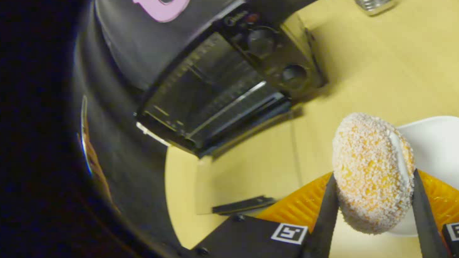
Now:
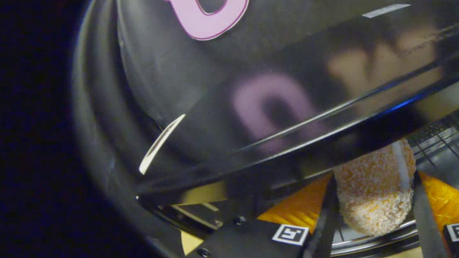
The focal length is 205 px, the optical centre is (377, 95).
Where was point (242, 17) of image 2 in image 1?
[189, 0]
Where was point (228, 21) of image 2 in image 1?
[180, 5]
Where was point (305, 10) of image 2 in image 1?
out of view
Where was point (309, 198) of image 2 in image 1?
on the gripper
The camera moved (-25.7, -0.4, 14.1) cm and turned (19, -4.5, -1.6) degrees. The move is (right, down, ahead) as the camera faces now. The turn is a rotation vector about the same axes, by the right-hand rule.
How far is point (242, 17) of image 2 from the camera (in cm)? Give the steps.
Match in image 1: (189, 0)
Lens distortion: too large to triangulate
Depth by eye ~ 43.3 cm
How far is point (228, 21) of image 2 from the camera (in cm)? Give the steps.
Match in image 1: (180, 5)
Lens distortion: too large to triangulate
Depth by eye ~ 42.6 cm
